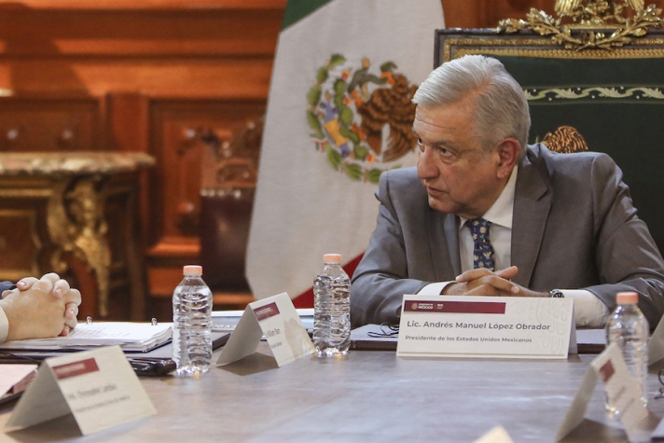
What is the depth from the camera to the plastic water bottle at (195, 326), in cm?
563.9
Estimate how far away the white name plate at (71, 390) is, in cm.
526.2
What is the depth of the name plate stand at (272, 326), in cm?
569.5
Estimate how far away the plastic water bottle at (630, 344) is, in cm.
537.9
